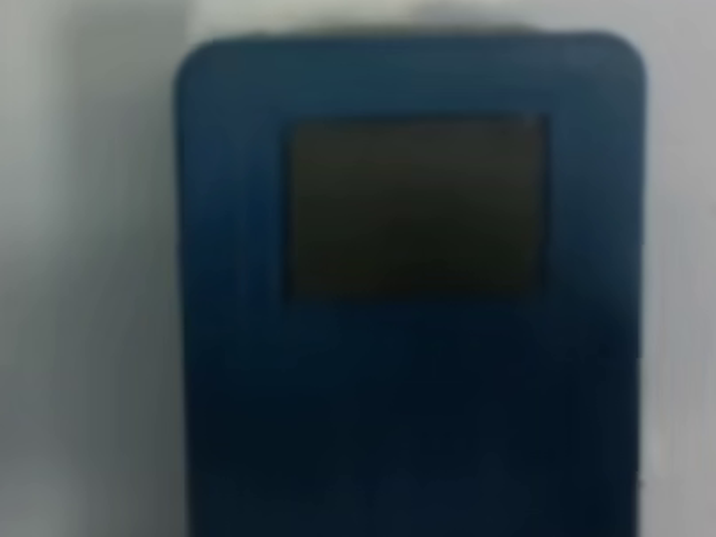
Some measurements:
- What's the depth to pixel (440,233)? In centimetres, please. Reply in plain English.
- Its depth is about 11.2 centimetres.
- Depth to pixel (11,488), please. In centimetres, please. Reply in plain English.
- That's 12.7 centimetres.
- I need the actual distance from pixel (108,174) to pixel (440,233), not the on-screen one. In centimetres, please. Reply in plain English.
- My estimate is 4.1 centimetres.
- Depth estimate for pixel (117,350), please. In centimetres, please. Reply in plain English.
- 12.7 centimetres, roughly.
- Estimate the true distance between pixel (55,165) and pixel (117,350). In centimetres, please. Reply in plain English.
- About 2.3 centimetres.
